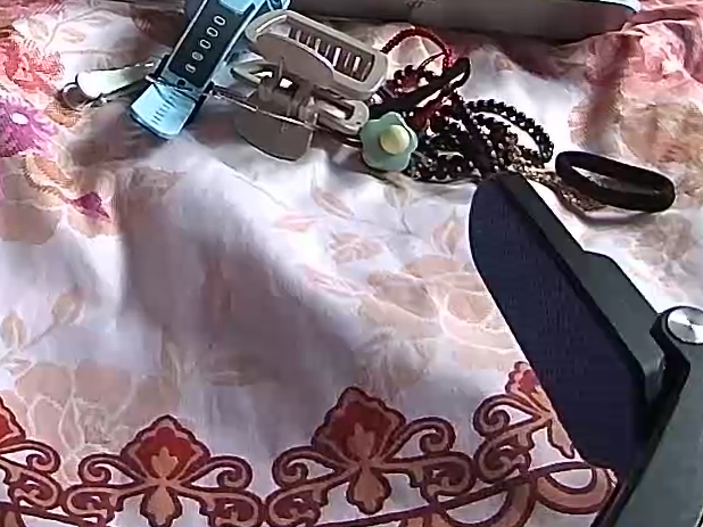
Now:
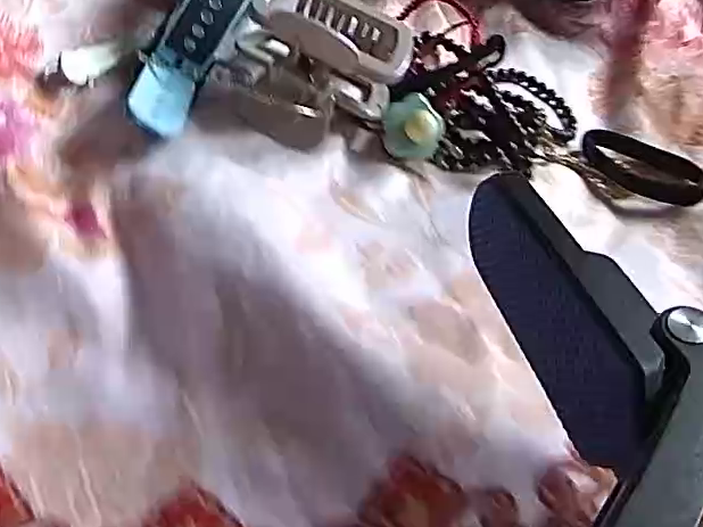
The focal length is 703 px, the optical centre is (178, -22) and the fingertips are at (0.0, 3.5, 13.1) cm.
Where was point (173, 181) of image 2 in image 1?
[169, 172]
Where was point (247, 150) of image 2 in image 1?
[239, 158]
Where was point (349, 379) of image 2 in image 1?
[310, 328]
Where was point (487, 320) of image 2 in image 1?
[440, 289]
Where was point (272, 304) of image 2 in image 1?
[248, 270]
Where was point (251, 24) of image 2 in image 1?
[247, 53]
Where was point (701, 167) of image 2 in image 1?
[671, 179]
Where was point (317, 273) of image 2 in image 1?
[290, 246]
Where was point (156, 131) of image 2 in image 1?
[156, 133]
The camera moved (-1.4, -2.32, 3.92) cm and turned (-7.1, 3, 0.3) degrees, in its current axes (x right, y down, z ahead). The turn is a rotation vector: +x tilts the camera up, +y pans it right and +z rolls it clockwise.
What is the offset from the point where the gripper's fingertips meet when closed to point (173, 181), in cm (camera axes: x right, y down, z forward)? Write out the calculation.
Same point in image 1: (169, 172)
Lens distortion: small
Corrected for the turn = (169, 172) rotated by (7.1, -3, -0.3) degrees = (134, 81)
Disparity in y = 81 − 181 = -100 px
Pixels from centre = 81 − (-22) = 103 px
Depth = (focal length × move down − pixels from centre × move ahead) ÷ disparity = (703 × (-2.32) − 103 × 3.92) ÷ (-100) = (-1630.96 − 403.76) ÷ (-100) = -2034.72 ÷ (-100) = 20.3 cm
Right of the camera = (x − centre x) × depth ÷ focal length = (173 − 178) × 20.3 ÷ 703 = -0.1 cm
Down from the camera = (y − centre y) × depth ÷ focal length = (181 − (-22)) × 20.3 ÷ 703 = 5.9 cm
From the fingertips = (right, down, depth) − fingertips = (-0.1, 5.9, 20.3) − (0.0, 3.5, 13.1) = (-0.1, 2.4, 7.2) cm
Between the fingers? no
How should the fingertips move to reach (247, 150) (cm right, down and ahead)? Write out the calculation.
Same point in image 1: (239, 158)
Lens distortion: small
Corrected for the turn = (239, 158) rotated by (7.1, -3, -0.3) degrees = (202, 67)
Disparity in y = 67 − 150 = -83 px
Pixels from centre = 67 − (-22) = 89 px
Depth = (focal length × move down − pixels from centre × move ahead) ÷ disparity = (703 × (-2.32) − 89 × 3.92) ÷ (-83) = (-1630.96 − 348.88) ÷ (-83) = -1979.84 ÷ (-83) = 23.9 cm
Right of the camera ≈ 2.4 cm
Down from the camera ≈ 6.0 cm
From the fingertips = (right, down, depth) − fingertips = (2.4, 6.0, 23.9) − (0.0, 3.5, 13.1) = (2.4, 2.5, 10.8) cm
Between the fingers? no
